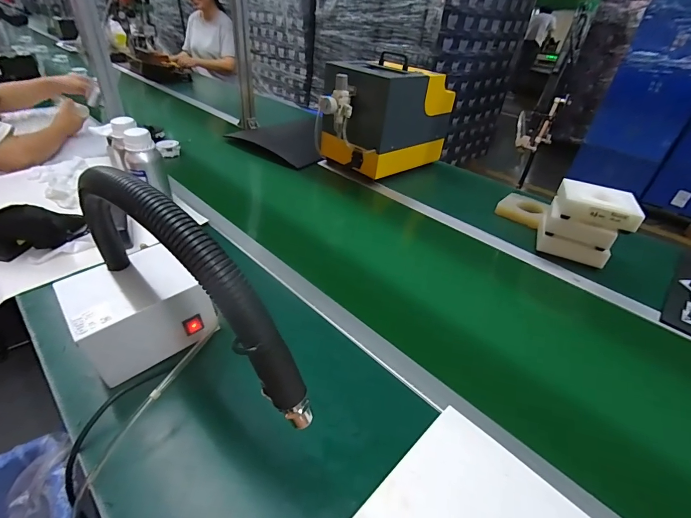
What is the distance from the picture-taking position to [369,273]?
1.103 meters

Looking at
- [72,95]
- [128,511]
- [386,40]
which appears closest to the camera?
[128,511]

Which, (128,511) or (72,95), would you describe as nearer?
(128,511)

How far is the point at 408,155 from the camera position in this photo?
1.053 metres

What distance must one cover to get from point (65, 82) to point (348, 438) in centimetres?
152.4

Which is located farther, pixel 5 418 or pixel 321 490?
pixel 5 418

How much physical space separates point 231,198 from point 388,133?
744 millimetres

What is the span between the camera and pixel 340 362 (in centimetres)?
51.7

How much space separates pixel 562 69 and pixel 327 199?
0.691 metres

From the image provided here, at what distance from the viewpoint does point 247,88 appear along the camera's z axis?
1287mm

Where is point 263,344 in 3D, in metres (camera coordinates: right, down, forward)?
(-0.062, 0.065, 0.267)

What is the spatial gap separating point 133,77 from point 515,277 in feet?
7.612

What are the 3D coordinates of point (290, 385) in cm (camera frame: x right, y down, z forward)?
(-4.5, 10.3, 28.6)

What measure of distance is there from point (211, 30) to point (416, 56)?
1.306 metres

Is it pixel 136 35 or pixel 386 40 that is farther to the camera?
pixel 386 40

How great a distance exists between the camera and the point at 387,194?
0.981 m

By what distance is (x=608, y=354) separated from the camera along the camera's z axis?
0.798 metres

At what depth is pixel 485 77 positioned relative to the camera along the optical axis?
2.413 m

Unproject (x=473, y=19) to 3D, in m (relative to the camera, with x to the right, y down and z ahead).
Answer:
(0.753, -1.412, 2.074)

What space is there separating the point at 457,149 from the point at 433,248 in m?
1.869

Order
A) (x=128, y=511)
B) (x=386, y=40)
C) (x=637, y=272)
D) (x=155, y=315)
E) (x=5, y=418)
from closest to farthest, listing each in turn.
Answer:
(x=128, y=511)
(x=155, y=315)
(x=637, y=272)
(x=5, y=418)
(x=386, y=40)

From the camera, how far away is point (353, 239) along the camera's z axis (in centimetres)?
111.8

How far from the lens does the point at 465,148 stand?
8.856 ft
